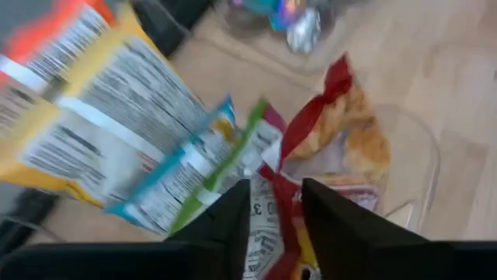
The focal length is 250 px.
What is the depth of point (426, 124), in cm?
26.3
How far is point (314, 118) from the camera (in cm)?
11.1
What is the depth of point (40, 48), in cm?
13.5
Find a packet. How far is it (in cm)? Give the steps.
Position in the image: (151, 209)
Opposite edges: (135, 224), (235, 129)
Span in pixels = √((235 - 135)² + (224 - 129)²) = 138 px
Real span ≈ 9.4 cm
Depth = focal length · real span / span in pixels = 250 · 9.4 / 138 = 17.0 cm
